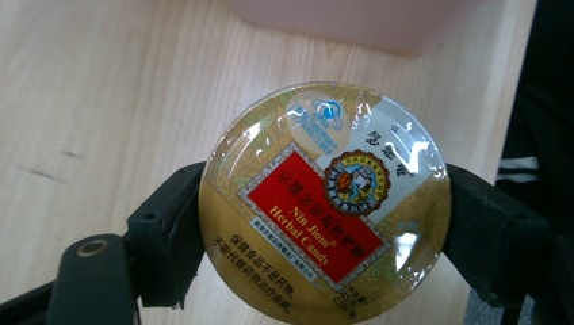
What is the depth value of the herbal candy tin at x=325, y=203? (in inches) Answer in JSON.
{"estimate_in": 2.7}
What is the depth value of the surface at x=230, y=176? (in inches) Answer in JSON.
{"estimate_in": 2.7}
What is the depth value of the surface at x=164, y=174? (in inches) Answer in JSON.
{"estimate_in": 8.2}
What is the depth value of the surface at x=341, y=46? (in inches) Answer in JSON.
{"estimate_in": 8.0}
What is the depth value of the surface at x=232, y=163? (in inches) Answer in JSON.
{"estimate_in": 2.7}
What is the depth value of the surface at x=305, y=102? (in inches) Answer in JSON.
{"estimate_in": 2.7}
